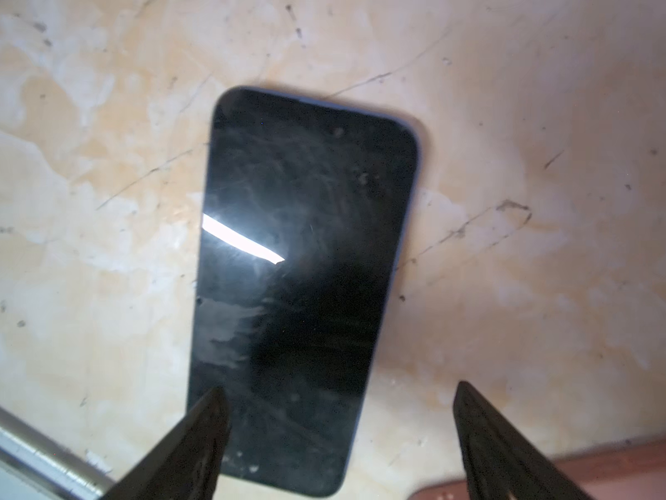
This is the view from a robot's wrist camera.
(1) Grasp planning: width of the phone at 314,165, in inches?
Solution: 2.8
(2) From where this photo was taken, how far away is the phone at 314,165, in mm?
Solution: 97
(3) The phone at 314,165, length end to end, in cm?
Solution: 14.8
